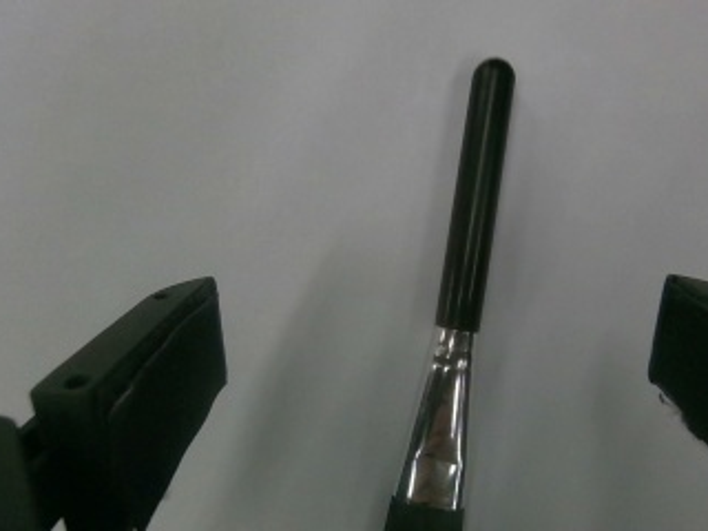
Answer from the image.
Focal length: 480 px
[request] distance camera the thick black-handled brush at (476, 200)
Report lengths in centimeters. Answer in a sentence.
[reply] The depth of the thick black-handled brush at (476, 200) is 12.4 centimeters.
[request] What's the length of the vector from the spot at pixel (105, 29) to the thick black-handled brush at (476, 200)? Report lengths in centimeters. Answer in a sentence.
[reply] The vector from the spot at pixel (105, 29) to the thick black-handled brush at (476, 200) has a length of 12.1 centimeters.
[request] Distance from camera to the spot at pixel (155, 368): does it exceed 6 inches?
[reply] No.
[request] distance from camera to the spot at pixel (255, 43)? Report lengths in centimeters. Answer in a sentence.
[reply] The range from the camera to the spot at pixel (255, 43) is 14.3 centimeters.
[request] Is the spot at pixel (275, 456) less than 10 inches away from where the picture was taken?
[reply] Yes.
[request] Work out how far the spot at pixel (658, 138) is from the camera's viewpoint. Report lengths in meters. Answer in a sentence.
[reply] The spot at pixel (658, 138) lies at roughly 0.132 meters from the camera.
